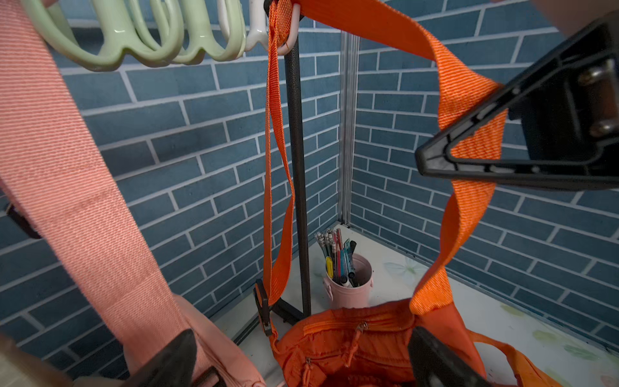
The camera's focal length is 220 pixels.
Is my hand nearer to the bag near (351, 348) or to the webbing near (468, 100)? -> webbing
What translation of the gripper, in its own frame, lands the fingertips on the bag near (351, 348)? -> right 5.7 cm; down 16.1 cm; forward 9.2 cm
